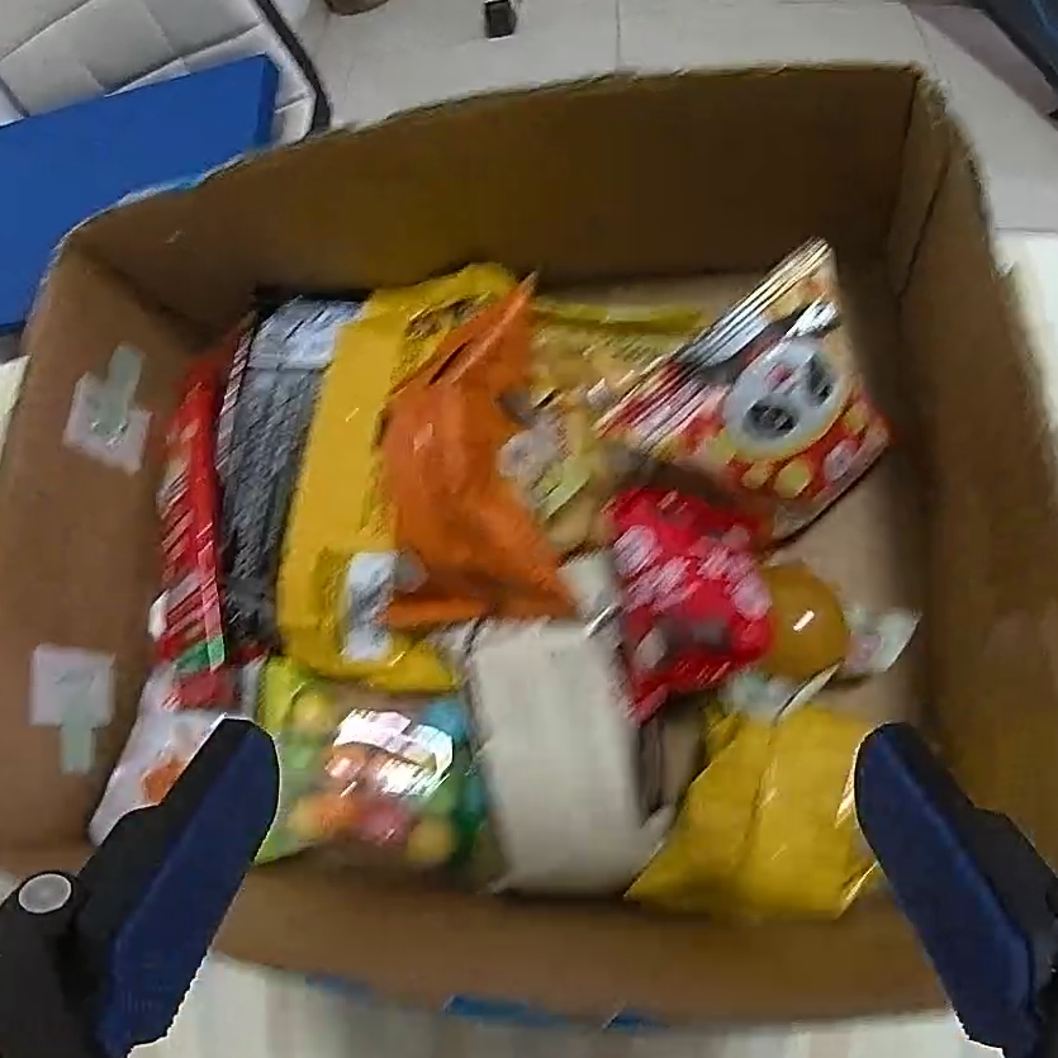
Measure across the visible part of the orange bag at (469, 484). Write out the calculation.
Actual span ~ 8.8 cm
Endpoints: (456, 328), (480, 617)
Span in pixels = sqrt((480 - 456)**2 + (617 - 328)**2) = 290 px
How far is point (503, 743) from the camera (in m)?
0.231
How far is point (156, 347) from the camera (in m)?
0.318
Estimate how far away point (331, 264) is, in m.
0.287
